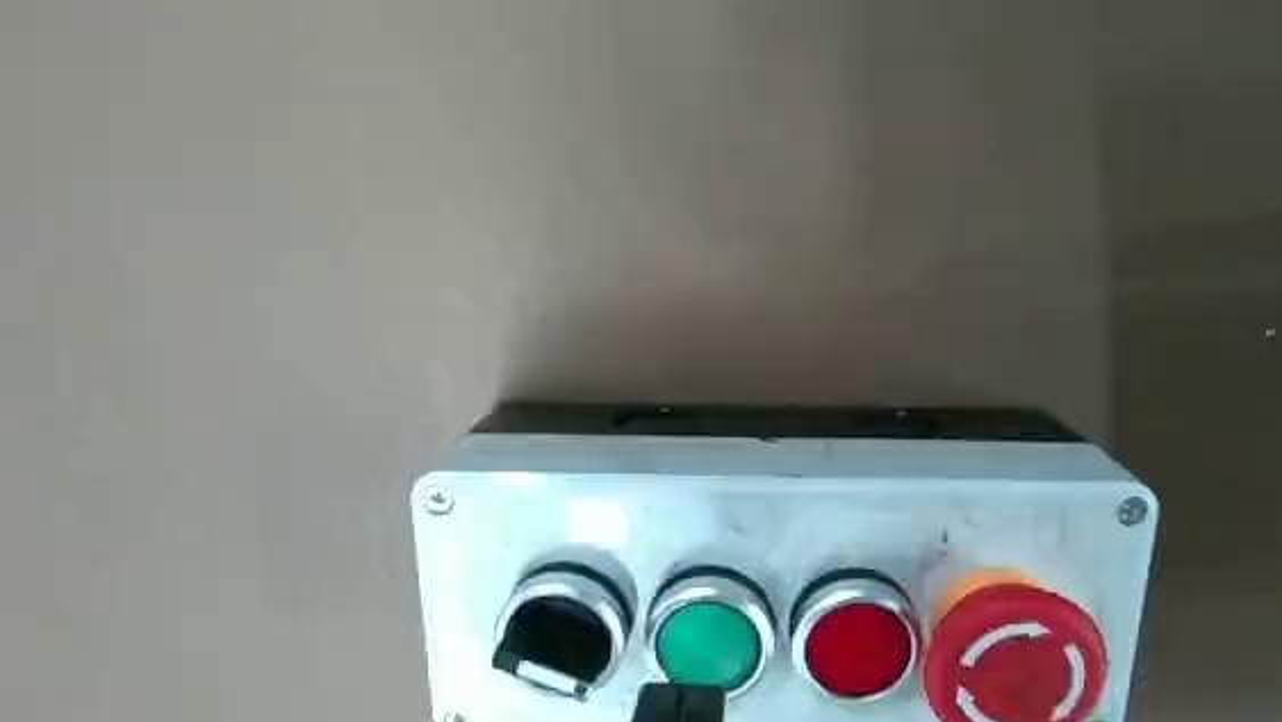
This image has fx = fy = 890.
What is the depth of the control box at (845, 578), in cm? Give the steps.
Actual size ≈ 16.8 cm
Edge pixels: (419, 573), (1147, 583)
Apparent size = sqrt((1147 - 419)^2 + (583 - 573)^2) = 728 px
Depth = focal length * actual size / apparent size = 890 * 16.8 / 728 = 20.5 cm
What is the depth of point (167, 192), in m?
0.243
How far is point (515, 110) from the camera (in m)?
0.237
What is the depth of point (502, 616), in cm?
19.4
